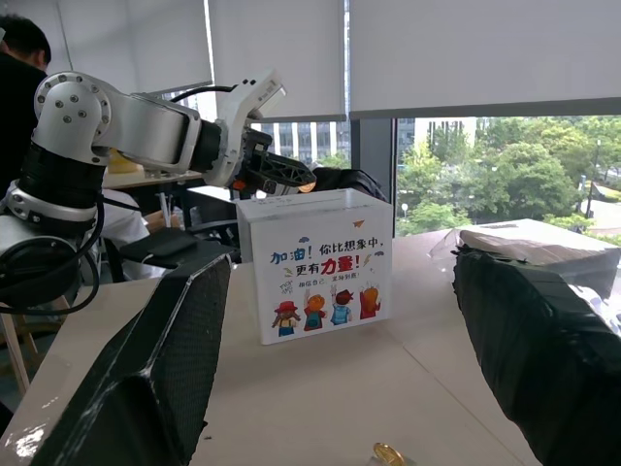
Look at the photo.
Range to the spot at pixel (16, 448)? 32.0 cm.
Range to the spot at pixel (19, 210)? 30.8 cm.
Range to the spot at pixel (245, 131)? 36.6 cm.
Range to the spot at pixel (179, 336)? 6.7 cm.
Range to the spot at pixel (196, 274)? 7.9 cm.
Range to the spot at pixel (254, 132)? 37.7 cm.
